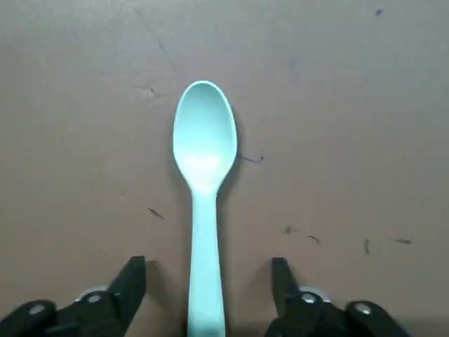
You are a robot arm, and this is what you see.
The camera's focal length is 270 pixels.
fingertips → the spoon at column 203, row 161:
6cm
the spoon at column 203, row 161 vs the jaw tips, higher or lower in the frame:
higher
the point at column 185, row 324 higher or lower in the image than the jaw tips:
lower
